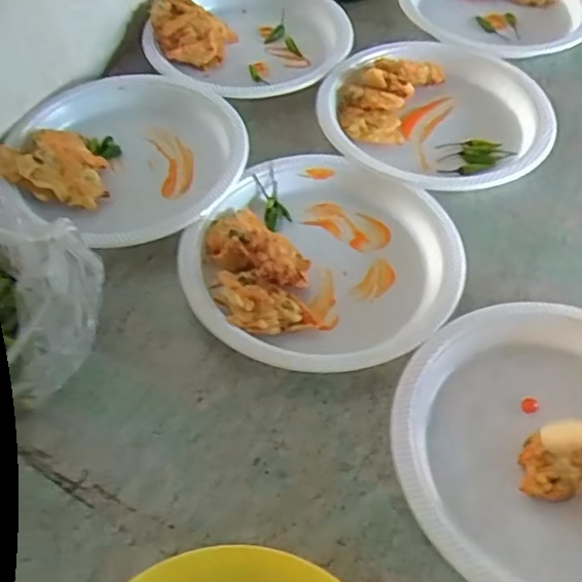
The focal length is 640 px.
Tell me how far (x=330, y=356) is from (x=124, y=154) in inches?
11.56

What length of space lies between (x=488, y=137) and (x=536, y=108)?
2.71 inches

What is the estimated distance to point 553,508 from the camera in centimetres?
38.3

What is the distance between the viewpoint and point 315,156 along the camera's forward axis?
55.0 cm

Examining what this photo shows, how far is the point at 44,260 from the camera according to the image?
1.463ft

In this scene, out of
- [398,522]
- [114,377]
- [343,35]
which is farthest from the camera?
[343,35]

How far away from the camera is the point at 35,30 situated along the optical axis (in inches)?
22.84

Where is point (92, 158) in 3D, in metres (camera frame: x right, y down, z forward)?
(-0.170, -0.113, 0.544)

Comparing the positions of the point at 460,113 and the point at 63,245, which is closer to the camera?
the point at 63,245

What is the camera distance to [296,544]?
1.208 feet

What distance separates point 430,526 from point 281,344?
0.152 m

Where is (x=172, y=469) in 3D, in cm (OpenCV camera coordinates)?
(-7.4, 11.1, 39.7)

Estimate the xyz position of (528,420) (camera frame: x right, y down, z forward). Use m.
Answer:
(0.156, 0.085, 0.422)

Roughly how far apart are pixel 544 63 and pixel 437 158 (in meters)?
0.191

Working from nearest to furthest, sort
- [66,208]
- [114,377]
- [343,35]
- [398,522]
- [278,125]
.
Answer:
1. [398,522]
2. [114,377]
3. [66,208]
4. [278,125]
5. [343,35]

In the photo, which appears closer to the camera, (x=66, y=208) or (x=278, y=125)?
(x=66, y=208)

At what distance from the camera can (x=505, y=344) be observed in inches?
17.63

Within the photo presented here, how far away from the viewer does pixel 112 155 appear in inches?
23.14

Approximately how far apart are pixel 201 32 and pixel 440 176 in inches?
12.07

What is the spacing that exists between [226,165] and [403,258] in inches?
6.86

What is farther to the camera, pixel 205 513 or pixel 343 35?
pixel 343 35

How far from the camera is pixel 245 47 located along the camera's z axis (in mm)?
695

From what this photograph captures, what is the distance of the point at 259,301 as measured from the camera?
451mm
